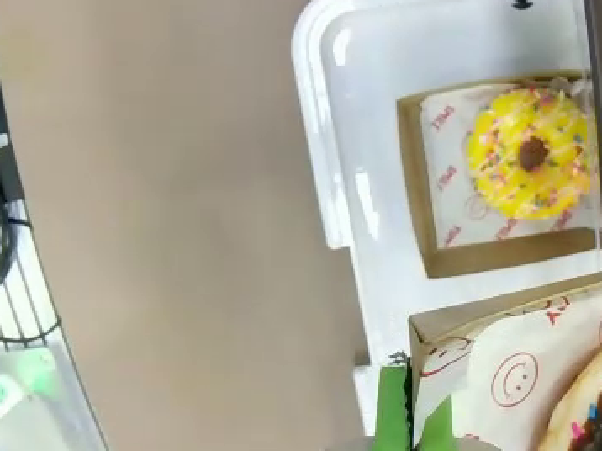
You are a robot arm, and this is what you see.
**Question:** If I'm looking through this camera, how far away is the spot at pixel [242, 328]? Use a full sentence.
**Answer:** The spot at pixel [242, 328] lies at roughly 48 cm from the camera.

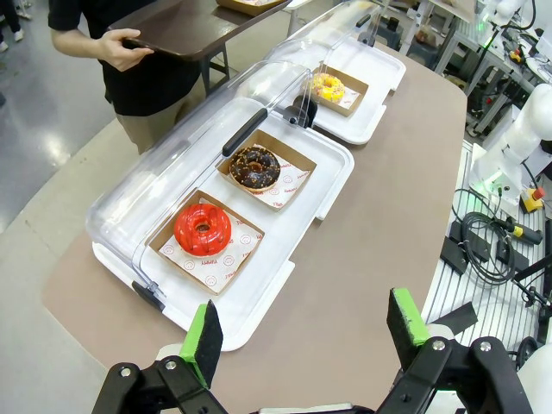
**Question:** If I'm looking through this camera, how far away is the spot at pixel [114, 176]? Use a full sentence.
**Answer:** The spot at pixel [114, 176] lies at roughly 154 cm from the camera.

